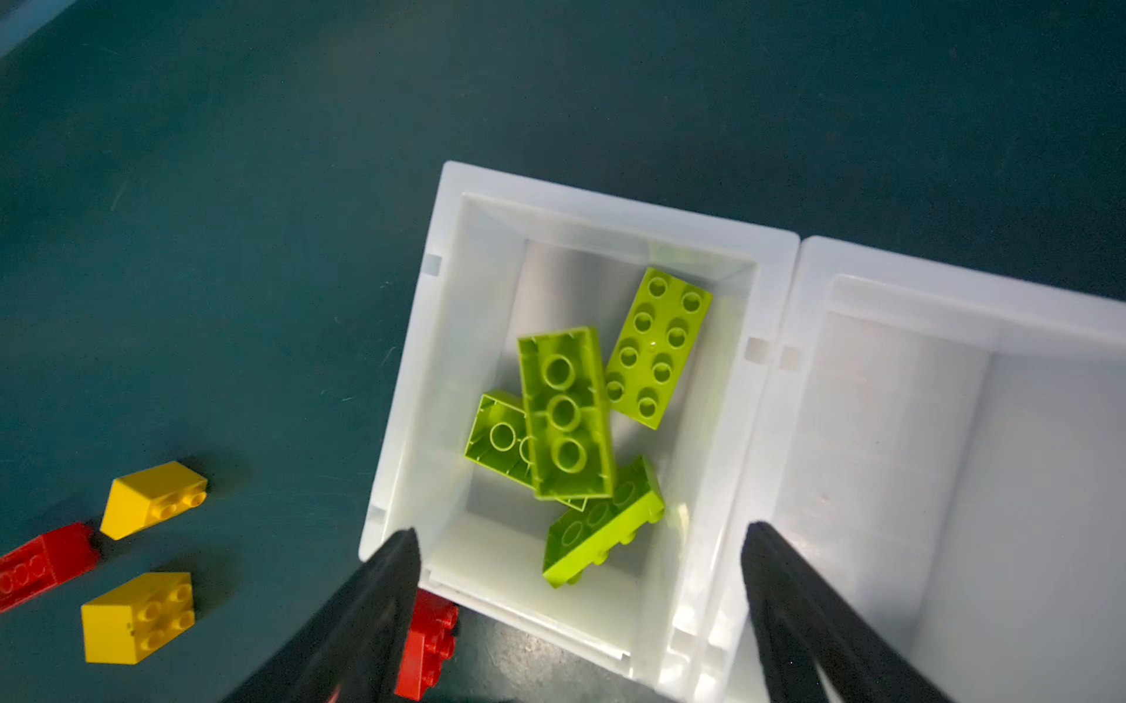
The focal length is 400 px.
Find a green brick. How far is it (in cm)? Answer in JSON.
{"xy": [658, 335], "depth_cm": 17.9}
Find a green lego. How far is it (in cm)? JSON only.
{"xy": [584, 535], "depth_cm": 17.9}
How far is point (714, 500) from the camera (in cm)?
12.4
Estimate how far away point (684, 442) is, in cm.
16.8
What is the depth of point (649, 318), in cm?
18.0
